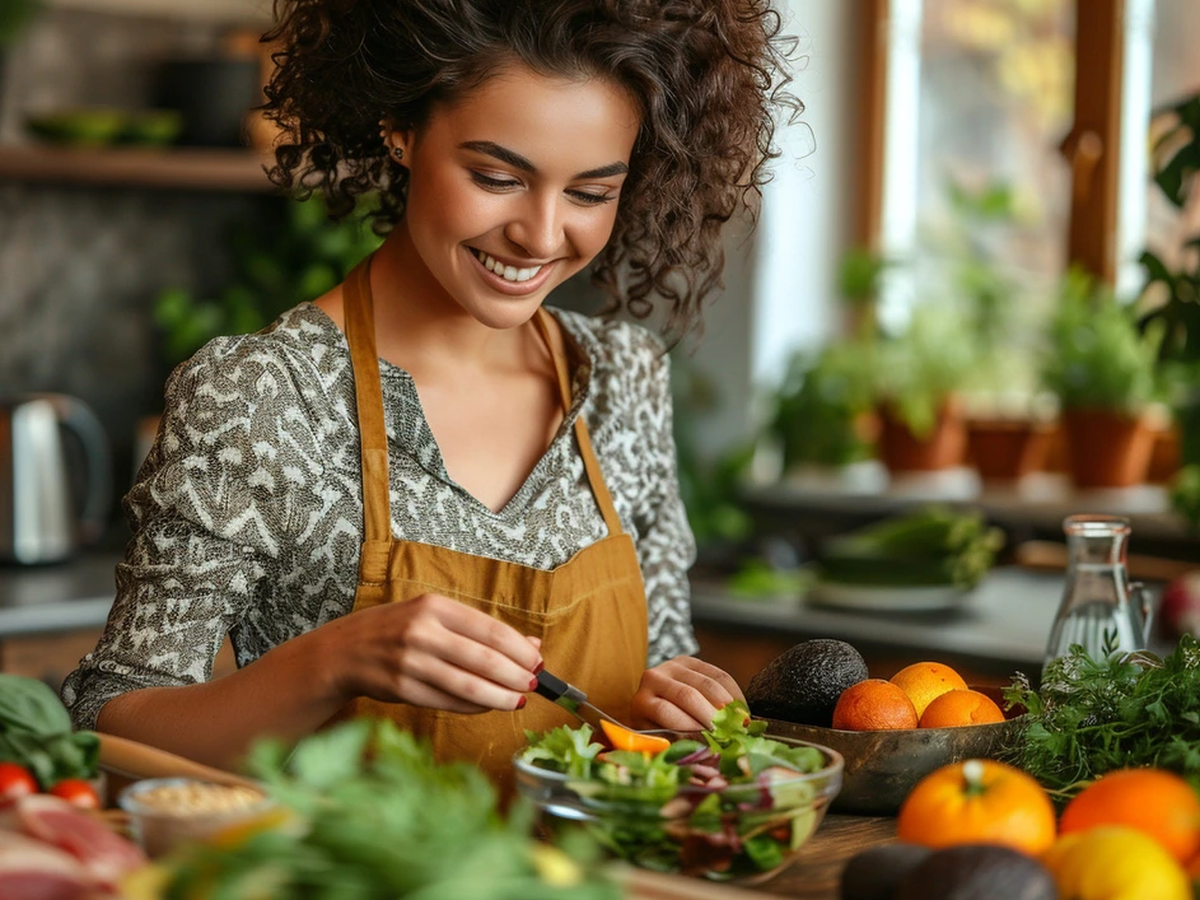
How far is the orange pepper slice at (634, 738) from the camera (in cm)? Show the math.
Edge pixels: (599, 725), (669, 746)
Actual size: about 5.1 cm
Size in pixels = sqrt((669 - 599)^2 + (746 - 725)^2) = 73 px
Focal length: about 1680 px
Depth = focal length * actual size / size in pixels = 1680 * 5.1 / 73 = 117.4 cm
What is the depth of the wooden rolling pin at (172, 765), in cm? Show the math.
Edge pixels: (99, 741), (256, 786)
Actual size: about 10.8 cm
Size in pixels = sqrt((256 - 99)^2 + (786 - 741)^2) = 163 px
Depth = focal length * actual size / size in pixels = 1680 * 10.8 / 163 = 111.3 cm
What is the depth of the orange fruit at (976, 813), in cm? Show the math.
Edge pixels: (899, 812), (1056, 825)
Actual size: about 9.2 cm
Size in pixels = sqrt((1056 - 899)^2 + (825 - 812)^2) = 158 px
Depth = focal length * actual size / size in pixels = 1680 * 9.2 / 158 = 97.8 cm
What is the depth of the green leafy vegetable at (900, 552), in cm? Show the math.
Edge pixels: (823, 543), (999, 551)
Actual size: about 31.2 cm
Size in pixels = sqrt((999 - 823)^2 + (551 - 543)^2) = 176 px
Depth = focal length * actual size / size in pixels = 1680 * 31.2 / 176 = 297.8 cm
